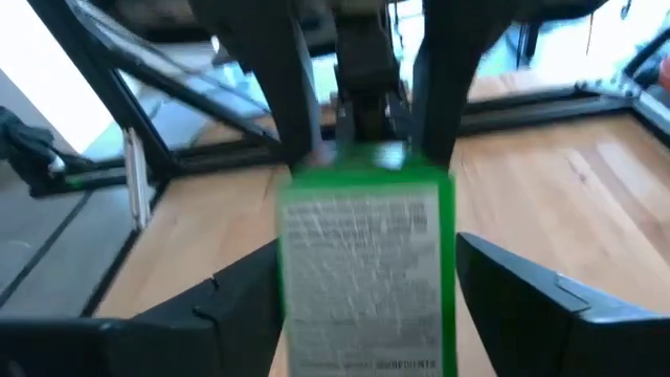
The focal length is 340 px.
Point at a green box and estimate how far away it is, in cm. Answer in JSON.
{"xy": [366, 211], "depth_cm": 7.7}
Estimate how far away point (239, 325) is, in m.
0.068
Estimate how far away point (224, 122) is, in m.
0.508
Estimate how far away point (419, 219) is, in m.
0.076
